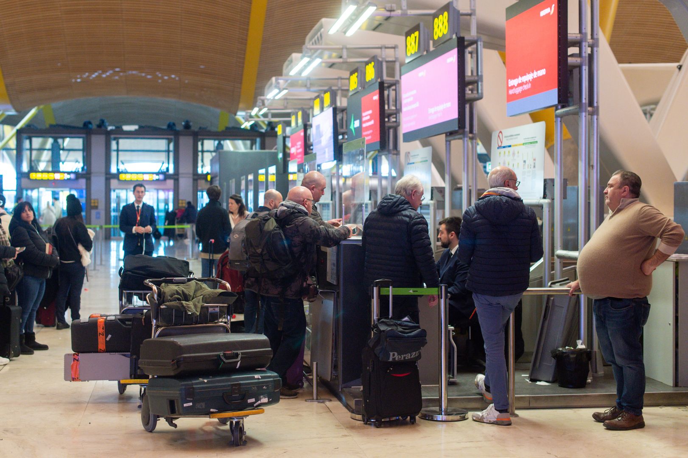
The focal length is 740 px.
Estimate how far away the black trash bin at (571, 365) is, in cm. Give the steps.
Endpoints: (571, 347), (571, 388)
Physical span: about 29.4 cm
Span in the image = 388 - 347 = 41 px
Depth = focal length * physical span / span in the image = 740 * 29.4 / 41 = 530.6 cm
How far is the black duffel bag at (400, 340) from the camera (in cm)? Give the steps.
Endpoints: (368, 341), (426, 341)
Physical span: about 35.0 cm
Span in the image = 426 - 368 = 58 px
Depth = focal length * physical span / span in the image = 740 * 35.0 / 58 = 446.6 cm
